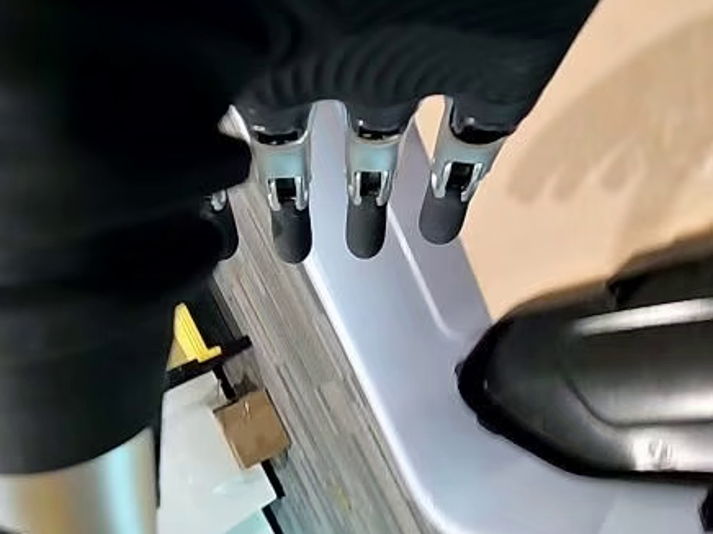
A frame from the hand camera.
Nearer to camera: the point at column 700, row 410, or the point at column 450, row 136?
the point at column 450, row 136
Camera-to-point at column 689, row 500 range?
9.8 inches
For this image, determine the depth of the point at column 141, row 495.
2.6 inches
